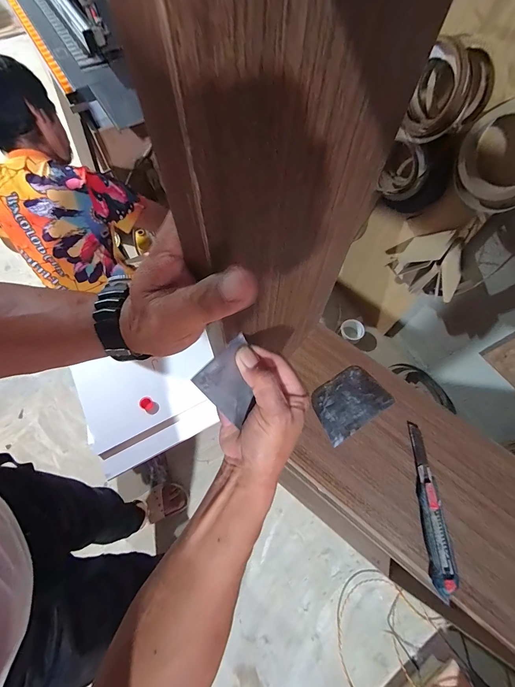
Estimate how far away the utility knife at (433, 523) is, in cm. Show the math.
Edge pixels: (412, 422), (448, 603)
Physical span across the line of sight ≈ 28.9 cm
Span in the image = √((448 − 412)² + (603 − 422)²) = 185 px
Focal length ≈ 300 px
Distance from the camera = focal length × physical span / span in the image = 300 × 28.9 / 185 = 46.9 cm
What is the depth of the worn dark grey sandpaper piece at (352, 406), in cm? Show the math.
Edge pixels: (323, 429), (381, 384)
Physical span across the line of sight ≈ 13.3 cm
Span in the image = √((381 − 323)² + (429 − 384)²) = 73 px
Distance from the camera = focal length × physical span / span in the image = 300 × 13.3 / 73 = 54.7 cm
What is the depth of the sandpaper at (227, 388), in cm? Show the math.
Edge pixels: (193, 383), (243, 336)
Physical span across the line of sight ≈ 6.3 cm
Span in the image = √((243 − 193)² + (383 − 336)²) = 69 px
Distance from the camera = focal length × physical span / span in the image = 300 × 6.3 / 69 = 27.4 cm
